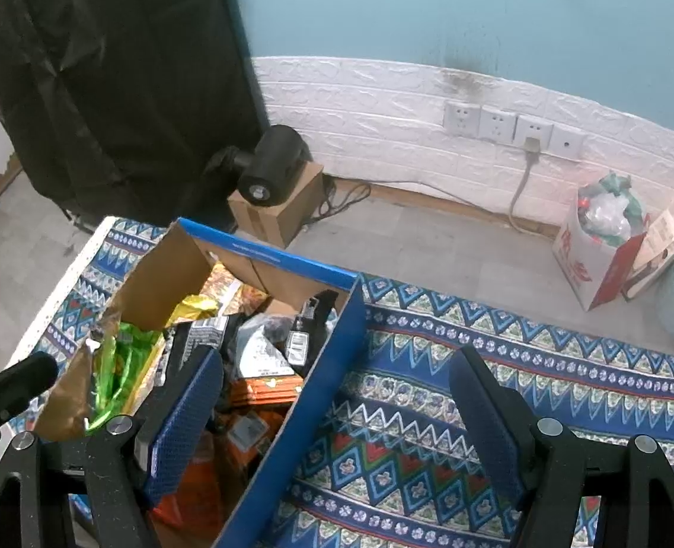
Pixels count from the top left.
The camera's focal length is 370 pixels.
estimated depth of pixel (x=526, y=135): 67.5 centimetres
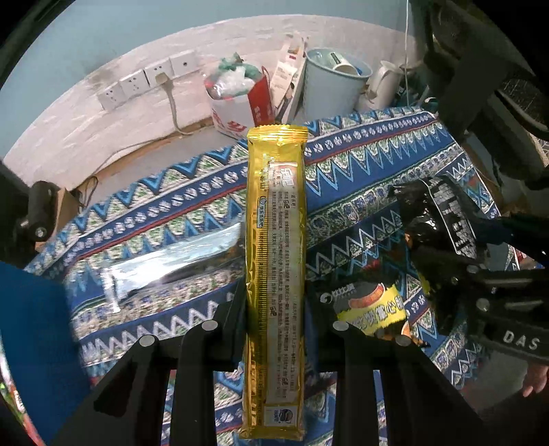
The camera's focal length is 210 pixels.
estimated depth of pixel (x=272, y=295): 9.9 centimetres
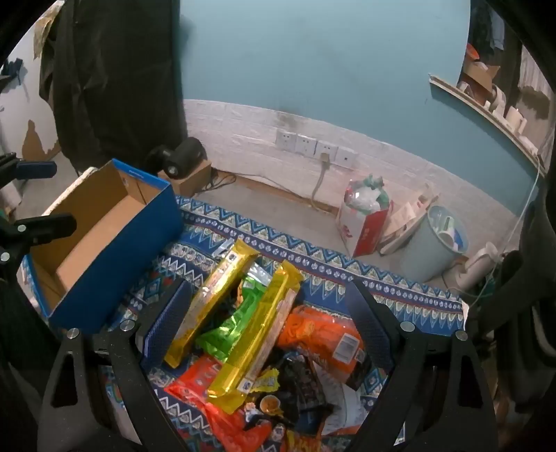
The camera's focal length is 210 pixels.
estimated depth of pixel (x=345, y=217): 70.8 centimetres
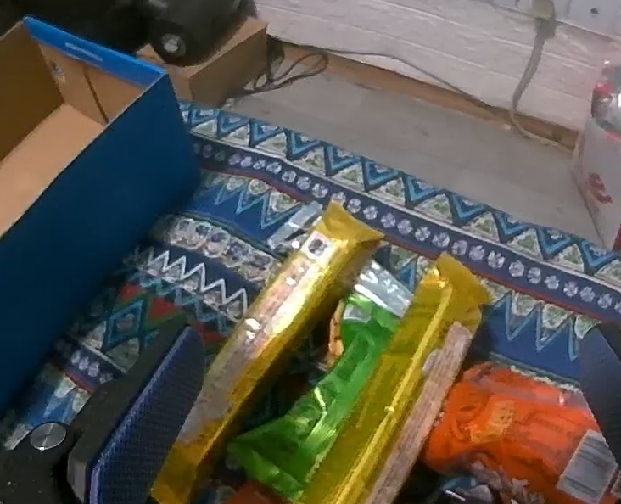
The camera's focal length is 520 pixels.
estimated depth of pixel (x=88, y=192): 30.9 centimetres
